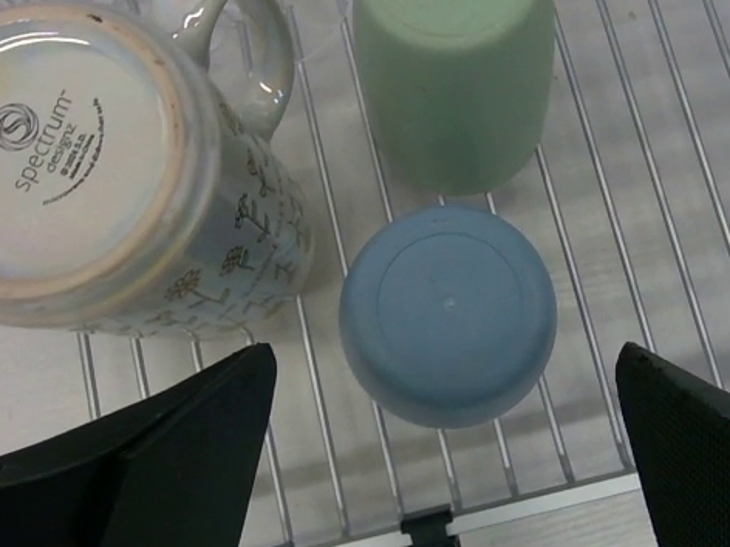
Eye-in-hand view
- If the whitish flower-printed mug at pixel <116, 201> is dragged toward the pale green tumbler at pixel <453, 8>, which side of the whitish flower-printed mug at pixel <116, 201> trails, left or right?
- left
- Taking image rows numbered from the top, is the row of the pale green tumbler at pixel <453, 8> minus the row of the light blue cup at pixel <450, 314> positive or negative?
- negative
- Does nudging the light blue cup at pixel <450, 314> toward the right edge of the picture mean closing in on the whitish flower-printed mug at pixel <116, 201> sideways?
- no
